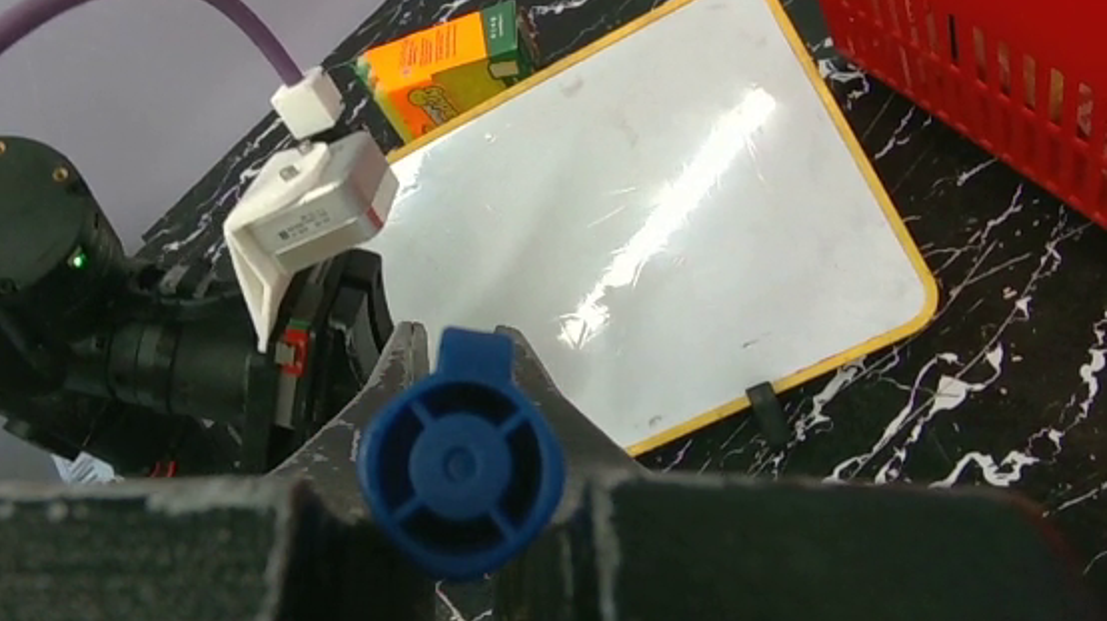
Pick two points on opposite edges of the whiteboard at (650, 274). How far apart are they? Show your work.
True span: about 21.5 cm
Opposite edges: (541, 75), (727, 415)
Span in the image = sqrt((727 - 541)^2 + (415 - 75)^2) = 388 px
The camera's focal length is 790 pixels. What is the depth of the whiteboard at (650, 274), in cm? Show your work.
Depth = focal length * true span / span in the image = 790 * 21.5 / 388 = 43.8 cm
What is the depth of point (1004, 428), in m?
0.37
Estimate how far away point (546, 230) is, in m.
0.46
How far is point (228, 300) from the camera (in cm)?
30.4
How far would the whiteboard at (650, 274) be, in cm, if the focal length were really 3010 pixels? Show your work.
Depth = focal length * true span / span in the image = 3010 * 21.5 / 388 = 166.8 cm
